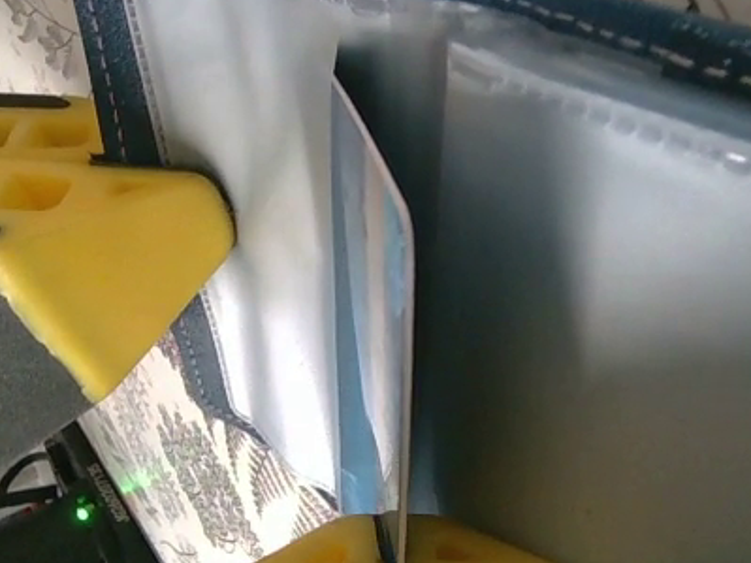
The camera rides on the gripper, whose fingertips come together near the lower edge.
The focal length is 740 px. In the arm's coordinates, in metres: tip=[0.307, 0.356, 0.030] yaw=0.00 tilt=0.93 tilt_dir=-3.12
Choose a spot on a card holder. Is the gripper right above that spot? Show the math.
Card holder: pixel (691, 245)
Spot straight below the gripper: (453, 514)
Offset right in the picture ≈ 0.025 m
Offset up in the picture ≈ 0.048 m
Picture right, in the arm's axes = (cos(yaw), sin(yaw)) = (cos(0.00), sin(0.00)) = (1.000, 0.000)
Picture up, in the arm's axes = (-sin(yaw), cos(yaw)) = (0.000, 1.000)
Move = offset right × picture right + offset up × picture up = 0.025 × (1.000, 0.000) + 0.048 × (0.000, 1.000) = (0.025, 0.048) m
New position = tip + move = (0.307, 0.356) + (0.025, 0.048) = (0.332, 0.404) m
Length of the move = √(0.025² + 0.048²) = 0.054 m
Lined up (within 0.02 m)? 0.054 ≥ 0.02, so no
